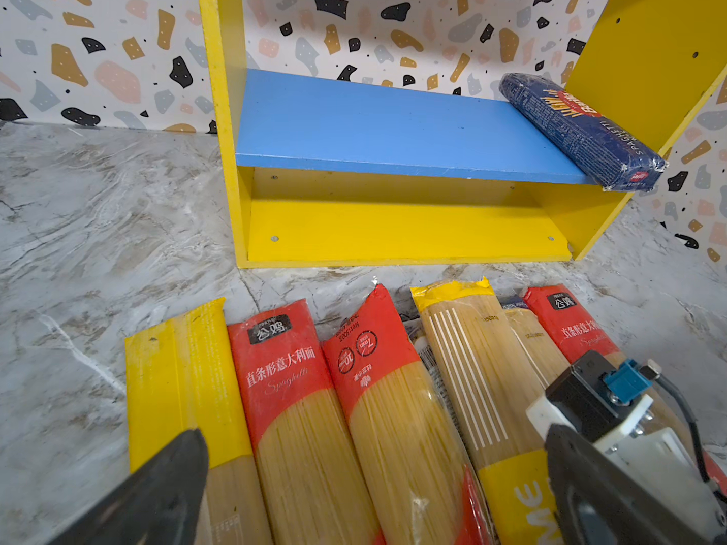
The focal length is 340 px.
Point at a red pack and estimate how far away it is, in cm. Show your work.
Location: (281, 370)
Edge pixels: (240, 387), (323, 361)
Size in pixels = √((323 − 240)² + (387 − 361)²) = 87 px
True size ≈ 7.4 cm
Depth = focal length × true size / size in pixels = 340 × 7.4 / 87 = 28.9 cm
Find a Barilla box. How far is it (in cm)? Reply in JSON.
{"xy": [600, 146], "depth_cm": 39.8}
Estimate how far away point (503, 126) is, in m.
0.473
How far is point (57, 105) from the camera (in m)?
0.535
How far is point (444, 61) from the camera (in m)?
0.649
